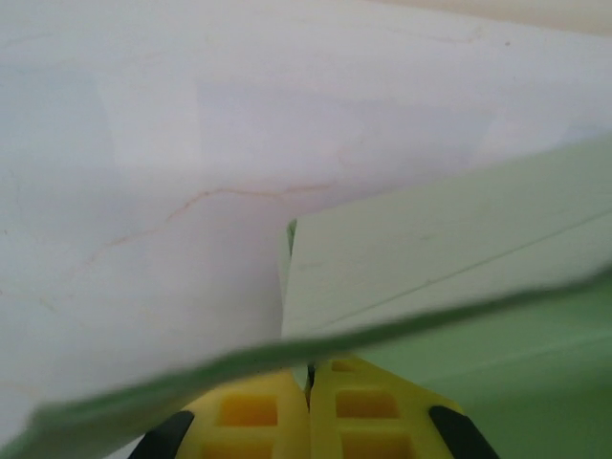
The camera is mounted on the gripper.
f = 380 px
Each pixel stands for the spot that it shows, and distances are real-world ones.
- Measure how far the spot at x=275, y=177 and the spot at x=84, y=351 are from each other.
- ~12.5 cm
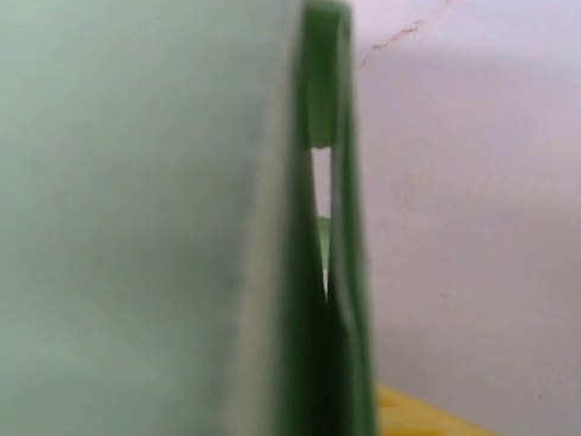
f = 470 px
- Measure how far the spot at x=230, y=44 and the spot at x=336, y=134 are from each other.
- ~4.7 cm
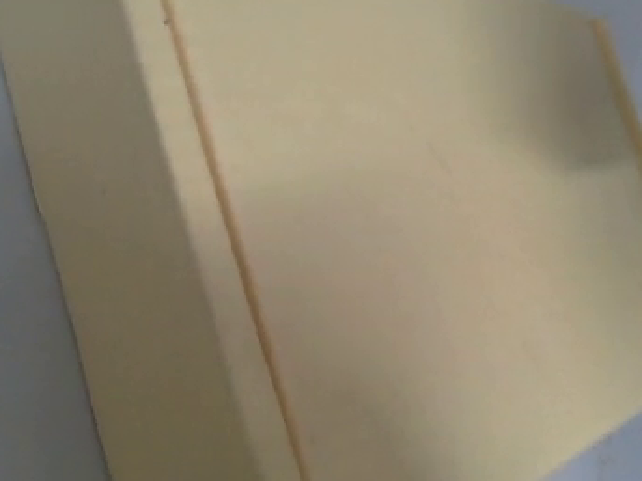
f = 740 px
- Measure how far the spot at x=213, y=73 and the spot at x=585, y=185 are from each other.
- ~10.0 cm
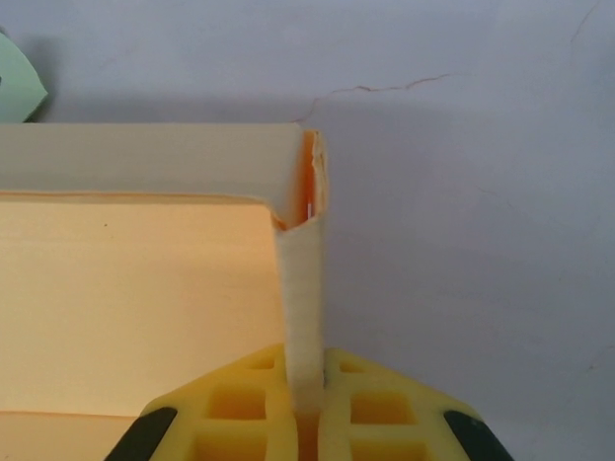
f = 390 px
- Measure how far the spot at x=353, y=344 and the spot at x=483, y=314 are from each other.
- ~5.6 cm
